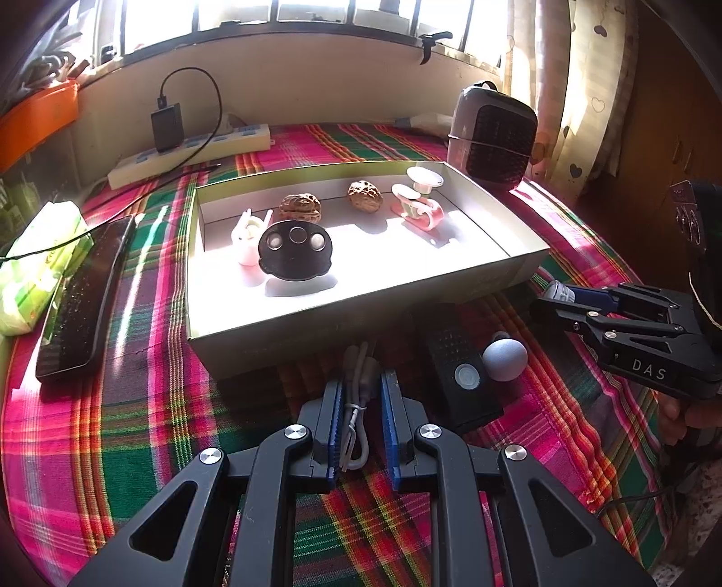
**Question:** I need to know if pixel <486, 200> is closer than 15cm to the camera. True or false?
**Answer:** false

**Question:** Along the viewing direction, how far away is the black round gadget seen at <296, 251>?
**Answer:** 16.6cm

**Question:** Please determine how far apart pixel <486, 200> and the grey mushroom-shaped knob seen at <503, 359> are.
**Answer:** 16.3cm

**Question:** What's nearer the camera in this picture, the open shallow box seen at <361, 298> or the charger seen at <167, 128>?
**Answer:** the open shallow box

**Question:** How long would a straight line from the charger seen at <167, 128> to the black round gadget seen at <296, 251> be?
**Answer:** 32.4cm

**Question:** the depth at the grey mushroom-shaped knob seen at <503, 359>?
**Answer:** 12.8cm

